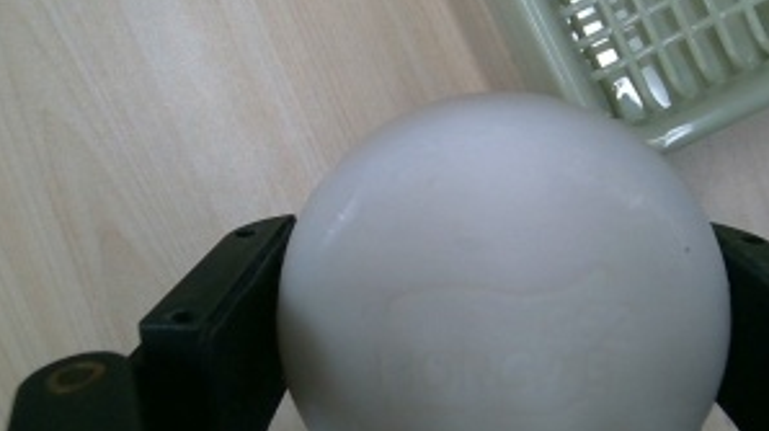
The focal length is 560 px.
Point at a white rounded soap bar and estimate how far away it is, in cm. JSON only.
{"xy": [504, 313], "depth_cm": 6.9}
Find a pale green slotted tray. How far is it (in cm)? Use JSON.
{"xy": [682, 9], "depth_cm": 15.6}
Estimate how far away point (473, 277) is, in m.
0.068
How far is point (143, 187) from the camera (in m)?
0.184
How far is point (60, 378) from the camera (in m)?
0.062
